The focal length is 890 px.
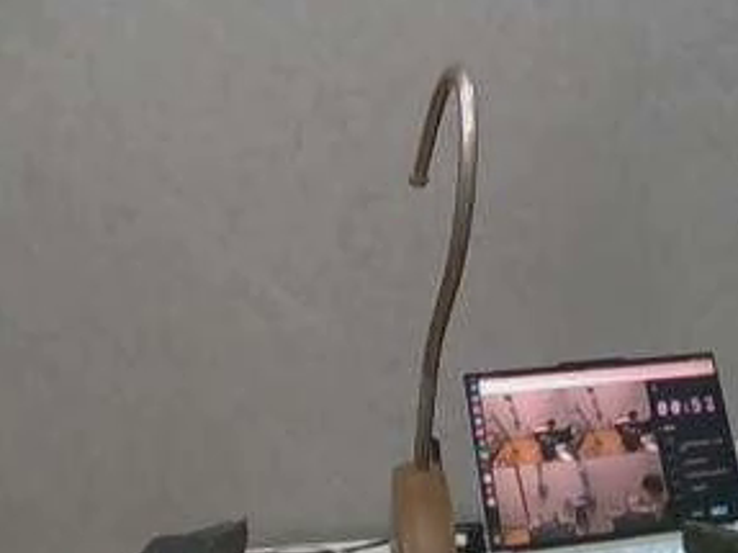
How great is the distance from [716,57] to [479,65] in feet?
1.11

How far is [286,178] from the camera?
3.876 feet

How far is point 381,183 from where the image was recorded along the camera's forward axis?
3.887 ft

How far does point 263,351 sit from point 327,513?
231 mm

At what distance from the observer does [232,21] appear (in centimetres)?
118.3

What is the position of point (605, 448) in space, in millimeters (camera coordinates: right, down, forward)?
(275, 199, 1008)

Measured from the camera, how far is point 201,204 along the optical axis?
46.39 inches

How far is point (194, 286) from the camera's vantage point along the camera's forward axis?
3.860ft

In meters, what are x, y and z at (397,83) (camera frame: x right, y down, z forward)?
(0.040, -0.256, 1.188)

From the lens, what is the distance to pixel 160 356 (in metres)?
1.18

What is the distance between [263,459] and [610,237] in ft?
1.81

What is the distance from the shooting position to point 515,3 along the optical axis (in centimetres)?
119.4

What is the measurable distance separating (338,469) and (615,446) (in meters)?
0.37

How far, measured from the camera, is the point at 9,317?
117.1cm
